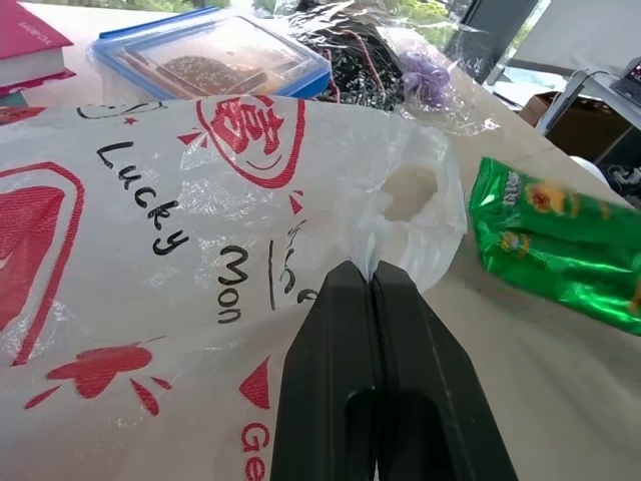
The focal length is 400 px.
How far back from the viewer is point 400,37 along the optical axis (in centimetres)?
55.8

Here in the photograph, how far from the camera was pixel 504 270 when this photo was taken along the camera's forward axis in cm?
34.5

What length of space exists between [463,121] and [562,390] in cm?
39.0

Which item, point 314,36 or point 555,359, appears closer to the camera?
point 555,359

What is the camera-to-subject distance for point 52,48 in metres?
0.30

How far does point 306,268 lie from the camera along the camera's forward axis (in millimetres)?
112

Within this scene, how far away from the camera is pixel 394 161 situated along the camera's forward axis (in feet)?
0.43

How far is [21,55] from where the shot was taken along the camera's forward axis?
286 millimetres

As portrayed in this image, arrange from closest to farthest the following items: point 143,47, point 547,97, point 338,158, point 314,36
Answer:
point 338,158 < point 143,47 < point 314,36 < point 547,97

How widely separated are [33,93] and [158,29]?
0.394 feet

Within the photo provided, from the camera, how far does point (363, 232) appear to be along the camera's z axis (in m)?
0.10

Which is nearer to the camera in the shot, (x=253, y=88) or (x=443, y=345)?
(x=443, y=345)

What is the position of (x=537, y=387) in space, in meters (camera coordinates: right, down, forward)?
(0.174, 0.116, 0.313)

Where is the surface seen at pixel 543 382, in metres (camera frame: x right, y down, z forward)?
(0.182, 0.113, 0.318)

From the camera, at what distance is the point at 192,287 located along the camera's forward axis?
114 mm

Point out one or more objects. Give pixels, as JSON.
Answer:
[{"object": "plastic bag", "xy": [200, 200]}]

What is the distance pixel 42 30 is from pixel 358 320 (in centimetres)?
37.7

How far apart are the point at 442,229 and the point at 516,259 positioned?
0.25m
